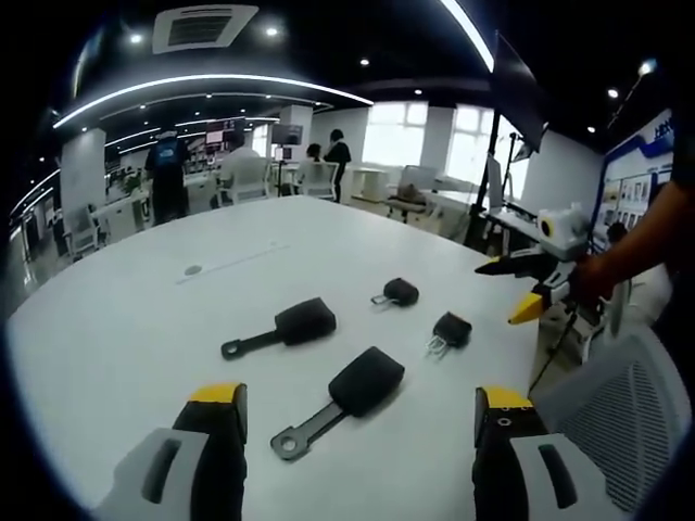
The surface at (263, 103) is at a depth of 4.198 meters.
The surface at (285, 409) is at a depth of 0.192 meters.
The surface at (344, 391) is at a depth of 0.198 meters.
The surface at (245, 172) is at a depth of 2.006 meters.
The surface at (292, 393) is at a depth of 0.211 meters.
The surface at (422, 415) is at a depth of 0.201 meters.
